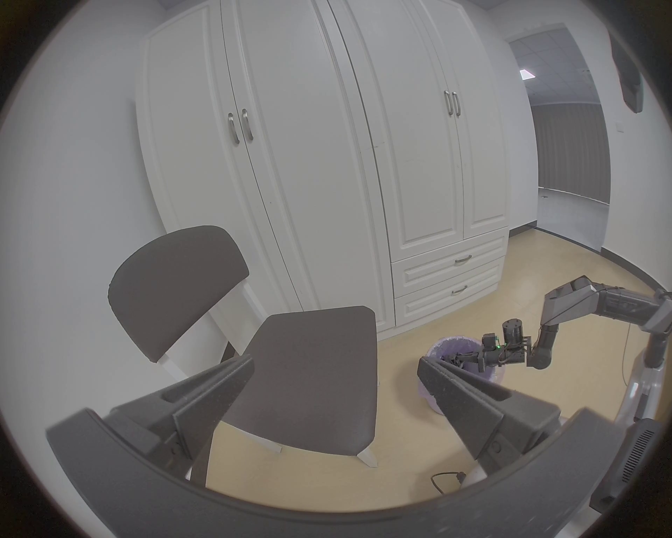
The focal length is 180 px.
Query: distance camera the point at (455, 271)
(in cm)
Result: 81.8 centimetres
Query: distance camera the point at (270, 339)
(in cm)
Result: 49.8 centimetres
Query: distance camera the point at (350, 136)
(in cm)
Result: 50.8 centimetres
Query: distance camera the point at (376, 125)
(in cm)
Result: 50.4 centimetres
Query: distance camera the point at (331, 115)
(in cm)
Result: 47.0 centimetres
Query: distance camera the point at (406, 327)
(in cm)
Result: 91.2 centimetres
